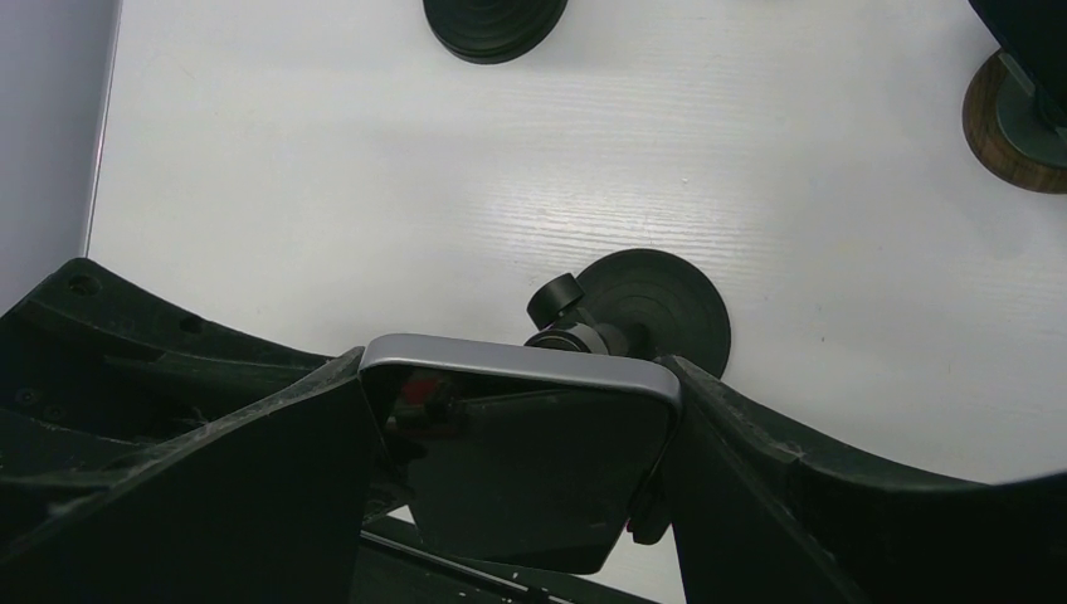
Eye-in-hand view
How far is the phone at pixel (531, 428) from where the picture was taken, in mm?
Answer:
117
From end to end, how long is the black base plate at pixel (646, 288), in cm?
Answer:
9.9
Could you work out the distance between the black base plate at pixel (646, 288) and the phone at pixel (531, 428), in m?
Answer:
0.249
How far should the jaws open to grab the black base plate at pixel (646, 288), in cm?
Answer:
4.9
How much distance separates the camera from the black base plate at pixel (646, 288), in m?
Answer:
0.352
